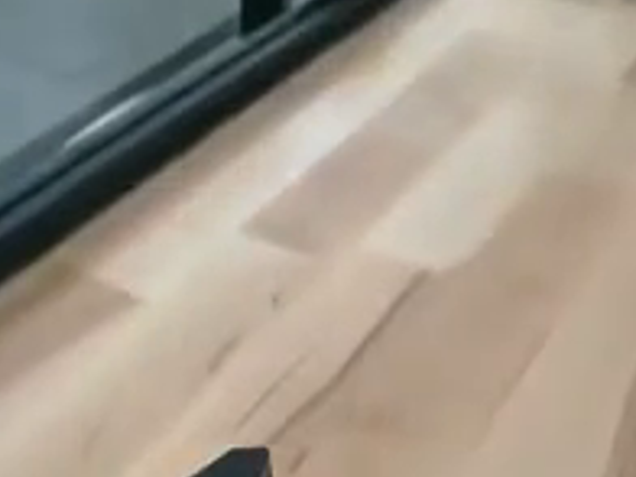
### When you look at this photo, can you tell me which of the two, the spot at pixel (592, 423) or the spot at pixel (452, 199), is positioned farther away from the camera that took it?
spot at pixel (452, 199)

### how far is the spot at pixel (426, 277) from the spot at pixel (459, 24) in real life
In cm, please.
22.5

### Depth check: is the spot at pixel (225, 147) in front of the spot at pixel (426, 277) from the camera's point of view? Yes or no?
No.

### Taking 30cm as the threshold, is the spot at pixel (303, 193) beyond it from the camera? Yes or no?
Yes.

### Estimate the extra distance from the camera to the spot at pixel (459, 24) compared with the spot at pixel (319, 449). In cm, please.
25.0

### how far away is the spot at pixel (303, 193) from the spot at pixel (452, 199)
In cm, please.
6.3

